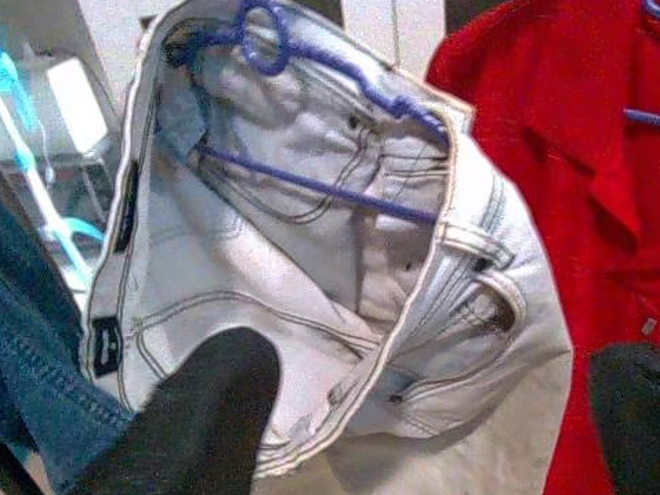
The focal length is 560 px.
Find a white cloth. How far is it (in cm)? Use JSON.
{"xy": [420, 339], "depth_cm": 31.6}
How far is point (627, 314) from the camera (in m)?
0.453
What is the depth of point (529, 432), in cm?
40.9
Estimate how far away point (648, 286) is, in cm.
43.2
